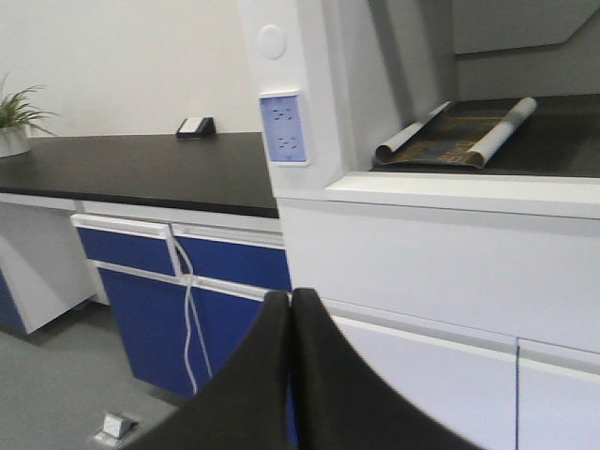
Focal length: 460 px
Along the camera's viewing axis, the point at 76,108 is 226 centimeters out.
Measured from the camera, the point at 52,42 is 214 centimeters away.
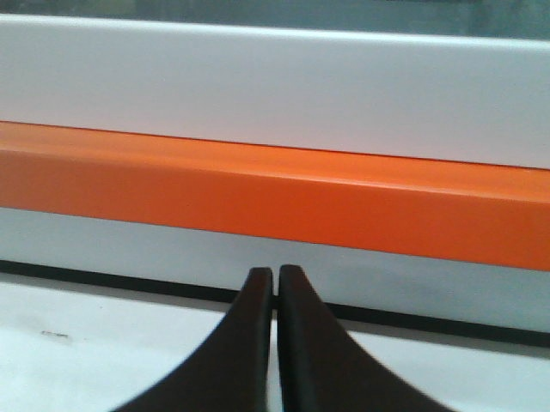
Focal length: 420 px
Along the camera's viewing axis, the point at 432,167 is 14 centimeters out.
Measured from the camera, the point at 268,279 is 11 centimeters away.
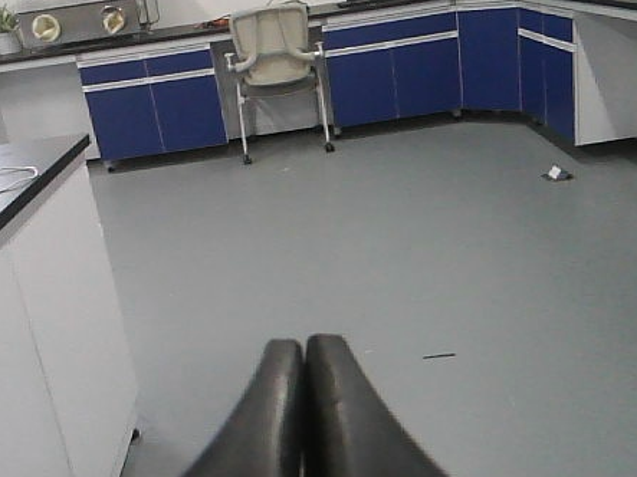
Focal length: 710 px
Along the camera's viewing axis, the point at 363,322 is 223 centimeters out.
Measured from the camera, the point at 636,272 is 229 centimeters away.
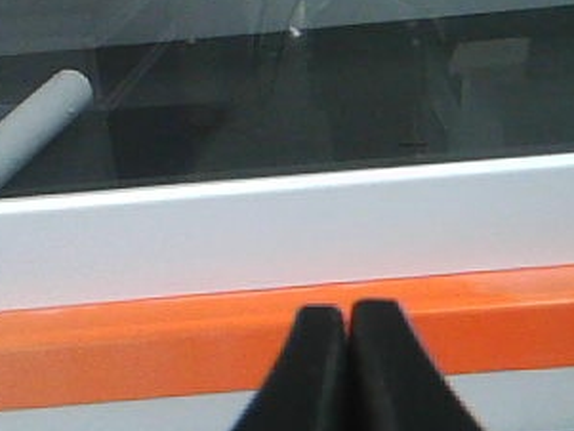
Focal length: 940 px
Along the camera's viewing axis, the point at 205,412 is 32 centimeters out.
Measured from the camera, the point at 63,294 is 31 centimeters away.
